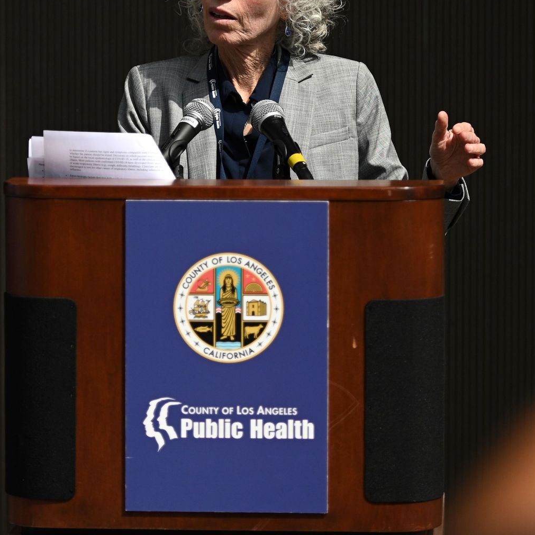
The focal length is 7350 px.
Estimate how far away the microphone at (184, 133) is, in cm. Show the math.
Edge pixels: (209, 101), (164, 157)
True span across the line of sight ~ 10.5 cm
Span in pixels = sqrt((209 - 164)**2 + (157 - 101)**2) = 72 px
Distance = focal length * true span / span in pixels = 7350 * 10.5 / 72 = 1071.9 cm
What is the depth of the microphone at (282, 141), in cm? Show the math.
Edge pixels: (262, 99), (300, 179)
True span across the line of sight ~ 12.9 cm
Span in pixels = sqrt((300 - 262)**2 + (179 - 99)**2) = 89 px
Distance = focal length * true span / span in pixels = 7350 * 12.9 / 89 = 1065.3 cm
